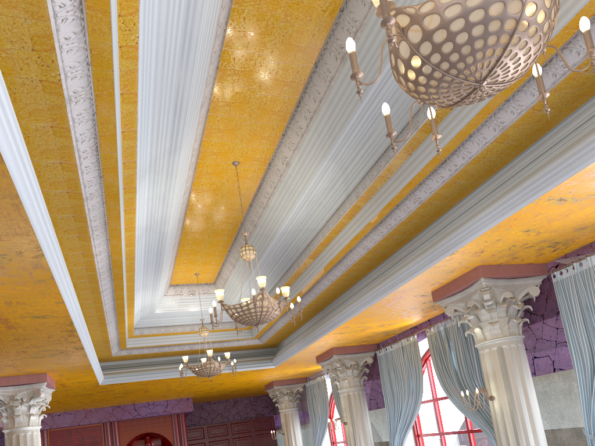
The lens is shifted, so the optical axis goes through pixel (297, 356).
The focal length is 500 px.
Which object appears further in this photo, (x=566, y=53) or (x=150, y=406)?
(x=150, y=406)

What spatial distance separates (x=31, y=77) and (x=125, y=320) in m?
5.89

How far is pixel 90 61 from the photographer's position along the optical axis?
297 cm

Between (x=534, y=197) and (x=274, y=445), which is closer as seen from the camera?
(x=534, y=197)

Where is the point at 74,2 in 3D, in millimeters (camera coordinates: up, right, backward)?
(1813, -1141, -2547)

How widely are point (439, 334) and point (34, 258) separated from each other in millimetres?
6414

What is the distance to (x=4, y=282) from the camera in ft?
14.5

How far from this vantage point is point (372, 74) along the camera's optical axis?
14.1 feet

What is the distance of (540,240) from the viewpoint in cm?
545

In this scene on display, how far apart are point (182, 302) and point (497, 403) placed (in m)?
6.66

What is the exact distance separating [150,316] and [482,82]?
9.23m

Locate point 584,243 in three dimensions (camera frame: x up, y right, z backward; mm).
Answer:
(1326, 3349, -5801)

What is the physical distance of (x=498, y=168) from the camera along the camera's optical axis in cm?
484

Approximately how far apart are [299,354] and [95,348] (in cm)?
414

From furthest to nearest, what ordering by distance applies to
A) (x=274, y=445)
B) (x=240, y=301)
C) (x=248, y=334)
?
(x=274, y=445) → (x=248, y=334) → (x=240, y=301)

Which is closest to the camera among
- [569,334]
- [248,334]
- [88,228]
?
[88,228]

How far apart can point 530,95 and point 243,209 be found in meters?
4.42

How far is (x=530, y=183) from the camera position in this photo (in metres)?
4.25

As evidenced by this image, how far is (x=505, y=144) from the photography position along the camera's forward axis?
14.5 ft

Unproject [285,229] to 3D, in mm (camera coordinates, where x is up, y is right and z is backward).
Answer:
(1828, -179, -7122)

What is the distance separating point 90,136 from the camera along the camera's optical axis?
360 centimetres

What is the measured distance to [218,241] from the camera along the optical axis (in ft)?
27.7
